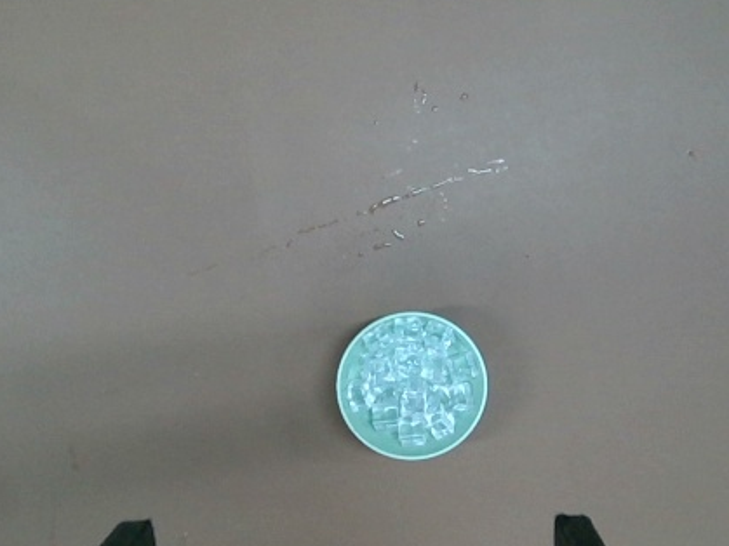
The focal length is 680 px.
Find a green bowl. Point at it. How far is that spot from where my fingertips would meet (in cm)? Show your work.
Where the fingertips would meet: pixel (356, 527), depth ≈ 16.4 cm
Green bowl: pixel (383, 440), depth ≈ 61.8 cm
Forward = object depth - fingertip depth = 61.8 - 16.4 = 45.4 cm
Right of the fingertips ≈ -0.5 cm
Down from the fingertips ≈ 8.5 cm
Total distance = √(forward² + right² + down²) = √(45.4² + (-0.5)² + 8.5²) = 46.2 cm
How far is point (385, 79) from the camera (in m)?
0.626
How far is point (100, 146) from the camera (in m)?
0.630
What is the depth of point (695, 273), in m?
0.646
